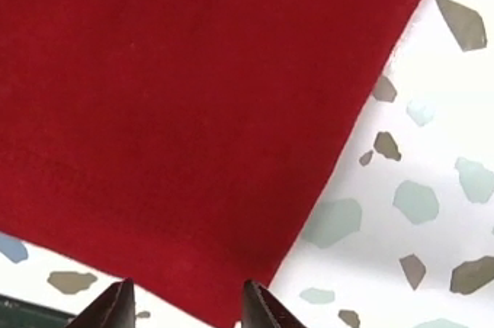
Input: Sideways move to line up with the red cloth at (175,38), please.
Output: Left: 0.3 centimeters.
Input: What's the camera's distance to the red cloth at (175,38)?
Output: 15.5 centimeters.
